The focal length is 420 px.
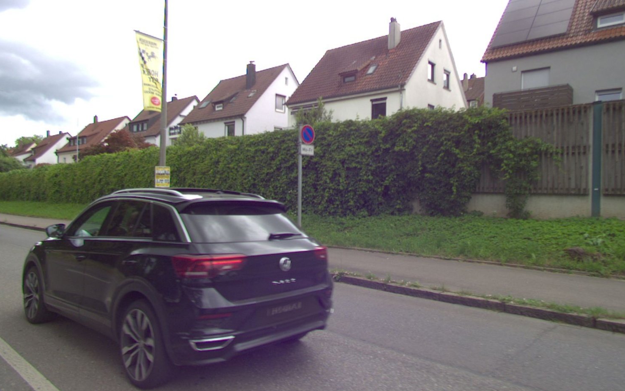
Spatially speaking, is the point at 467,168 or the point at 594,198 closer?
the point at 594,198

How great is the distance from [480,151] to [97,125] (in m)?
65.4

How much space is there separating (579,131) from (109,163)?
80.5ft

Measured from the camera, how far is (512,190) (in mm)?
10197

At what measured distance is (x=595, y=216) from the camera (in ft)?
30.7

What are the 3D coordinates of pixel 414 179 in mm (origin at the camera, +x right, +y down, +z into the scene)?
(2924, -460, 11959)

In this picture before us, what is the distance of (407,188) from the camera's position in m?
12.3

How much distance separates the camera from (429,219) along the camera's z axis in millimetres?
11552

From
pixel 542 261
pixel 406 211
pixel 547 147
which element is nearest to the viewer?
pixel 542 261

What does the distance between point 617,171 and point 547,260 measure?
3.07 meters

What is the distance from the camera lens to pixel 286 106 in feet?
126

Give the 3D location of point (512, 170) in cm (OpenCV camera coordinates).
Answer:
(491, -60, 1020)

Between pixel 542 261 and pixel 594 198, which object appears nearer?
pixel 542 261

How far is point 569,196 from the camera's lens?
9.68 metres

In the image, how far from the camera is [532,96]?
19.0 metres

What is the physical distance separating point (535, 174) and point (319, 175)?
660 cm

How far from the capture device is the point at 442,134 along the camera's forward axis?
449 inches

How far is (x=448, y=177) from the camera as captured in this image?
11426mm

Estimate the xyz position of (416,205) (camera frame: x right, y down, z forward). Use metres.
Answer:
(3.08, 0.28, 12.38)

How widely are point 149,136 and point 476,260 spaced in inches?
1714

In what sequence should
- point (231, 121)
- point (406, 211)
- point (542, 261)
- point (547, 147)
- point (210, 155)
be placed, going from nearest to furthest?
point (542, 261) < point (547, 147) < point (406, 211) < point (210, 155) < point (231, 121)

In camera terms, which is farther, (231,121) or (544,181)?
(231,121)

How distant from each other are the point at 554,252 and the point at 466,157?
139 inches
